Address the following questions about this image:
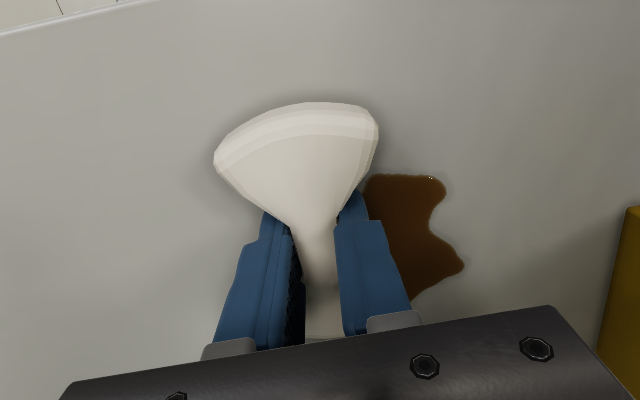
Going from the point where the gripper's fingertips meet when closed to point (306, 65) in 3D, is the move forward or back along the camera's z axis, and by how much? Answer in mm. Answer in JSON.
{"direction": "back", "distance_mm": 25}

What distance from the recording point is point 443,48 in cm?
12.7

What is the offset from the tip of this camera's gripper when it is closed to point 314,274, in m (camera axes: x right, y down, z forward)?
(-0.001, 0.019, -0.015)

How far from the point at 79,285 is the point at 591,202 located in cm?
24.7

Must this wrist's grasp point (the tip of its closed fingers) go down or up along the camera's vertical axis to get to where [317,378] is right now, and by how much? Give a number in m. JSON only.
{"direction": "down", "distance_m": 0.020}

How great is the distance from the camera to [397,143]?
0.142m

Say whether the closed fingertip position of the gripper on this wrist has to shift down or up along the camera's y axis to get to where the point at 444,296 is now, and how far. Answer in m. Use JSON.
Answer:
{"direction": "down", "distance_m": 0.040}

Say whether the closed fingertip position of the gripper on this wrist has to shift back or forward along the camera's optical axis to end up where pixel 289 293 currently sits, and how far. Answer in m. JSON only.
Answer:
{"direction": "back", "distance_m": 0.039}

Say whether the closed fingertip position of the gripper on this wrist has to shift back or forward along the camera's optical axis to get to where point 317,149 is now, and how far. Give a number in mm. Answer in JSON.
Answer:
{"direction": "back", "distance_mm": 38}

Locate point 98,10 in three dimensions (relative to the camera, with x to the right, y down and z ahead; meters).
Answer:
(-0.077, -0.066, 0.120)

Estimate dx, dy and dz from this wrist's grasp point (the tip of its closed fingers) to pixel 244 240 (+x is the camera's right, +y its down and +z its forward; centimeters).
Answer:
(-3.5, 0.9, 0.9)

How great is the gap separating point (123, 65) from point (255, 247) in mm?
84

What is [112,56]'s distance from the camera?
0.414 ft

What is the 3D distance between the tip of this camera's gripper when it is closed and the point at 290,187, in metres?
0.037

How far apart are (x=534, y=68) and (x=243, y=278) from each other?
5.12 inches

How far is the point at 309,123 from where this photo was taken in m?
0.113

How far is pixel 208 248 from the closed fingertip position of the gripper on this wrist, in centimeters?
5.4

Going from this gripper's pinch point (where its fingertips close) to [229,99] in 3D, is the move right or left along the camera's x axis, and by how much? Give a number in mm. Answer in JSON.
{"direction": "left", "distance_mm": 34}

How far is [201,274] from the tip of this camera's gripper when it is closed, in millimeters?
66

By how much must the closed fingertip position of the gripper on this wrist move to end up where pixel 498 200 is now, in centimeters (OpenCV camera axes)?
(8.1, -1.0, 0.1)
